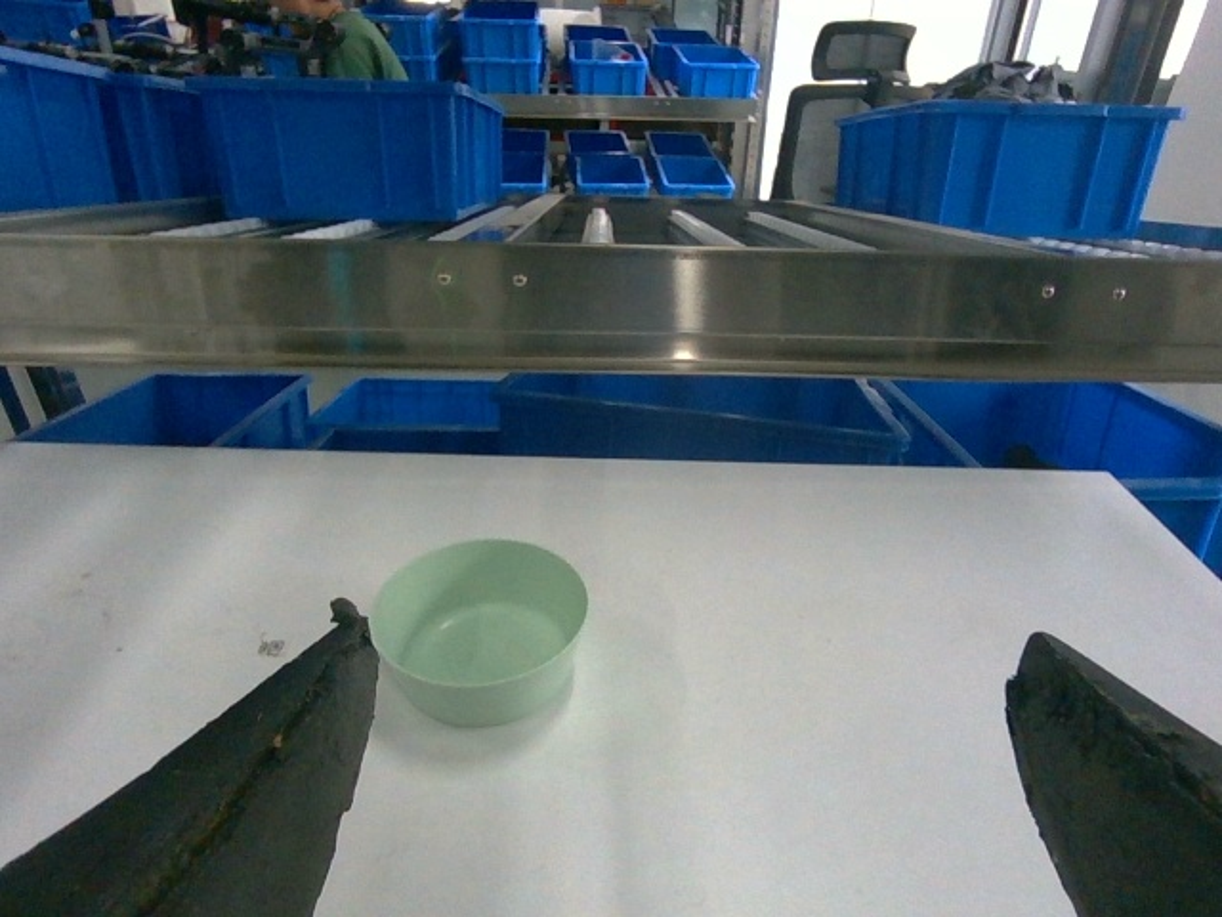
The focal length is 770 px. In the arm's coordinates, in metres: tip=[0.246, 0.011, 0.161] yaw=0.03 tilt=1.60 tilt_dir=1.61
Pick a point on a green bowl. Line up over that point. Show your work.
Green bowl: at (478, 627)
Going straight down, the gripper lands: below the picture
Offset right in the picture: about -0.098 m
Offset up in the picture: about 0.285 m
Picture right, in the arm's axes = (cos(yaw), sin(yaw)) = (cos(0.03), sin(0.03)) = (1.000, 0.030)
Picture up, in the arm's axes = (-sin(yaw), cos(yaw)) = (-0.030, 1.000)
Move = offset right * picture right + offset up * picture up = -0.098 * (1.000, 0.030) + 0.285 * (-0.030, 1.000) = (-0.107, 0.282) m
New position = tip + move = (0.246, 0.011) + (-0.107, 0.282) = (0.139, 0.293) m
Length of the move = sqrt((-0.107)^2 + 0.282^2) = 0.302 m
Already lined up (within 0.02 m)? 0.302 >= 0.02, so no
